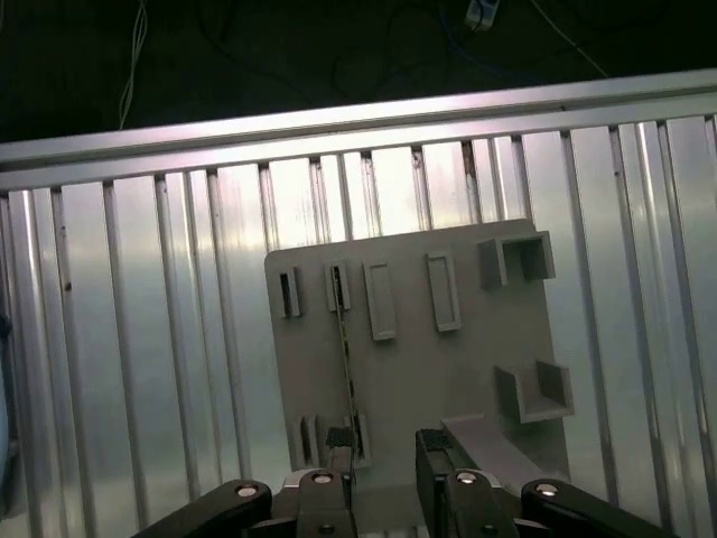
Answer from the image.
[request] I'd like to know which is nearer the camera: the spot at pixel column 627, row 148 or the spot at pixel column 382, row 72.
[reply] The spot at pixel column 627, row 148
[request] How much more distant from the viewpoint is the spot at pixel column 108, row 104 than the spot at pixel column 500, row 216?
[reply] About 32.2 in
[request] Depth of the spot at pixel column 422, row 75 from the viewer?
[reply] About 46.6 in
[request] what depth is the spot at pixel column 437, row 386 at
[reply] About 13.0 in
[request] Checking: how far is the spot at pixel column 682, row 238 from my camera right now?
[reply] About 13.7 in
